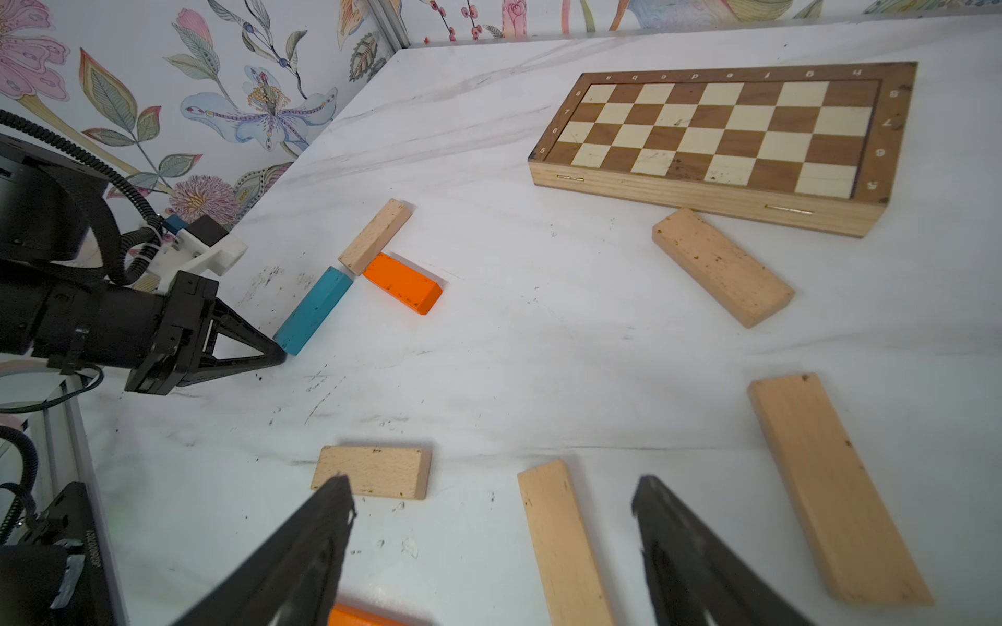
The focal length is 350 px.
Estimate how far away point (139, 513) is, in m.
0.32
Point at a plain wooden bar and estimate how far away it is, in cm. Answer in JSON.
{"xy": [564, 541], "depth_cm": 18.6}
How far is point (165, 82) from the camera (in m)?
0.47
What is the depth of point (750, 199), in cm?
23.9
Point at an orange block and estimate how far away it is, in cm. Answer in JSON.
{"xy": [402, 284], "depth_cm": 32.6}
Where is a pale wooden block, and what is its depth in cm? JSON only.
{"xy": [376, 235], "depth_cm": 37.6}
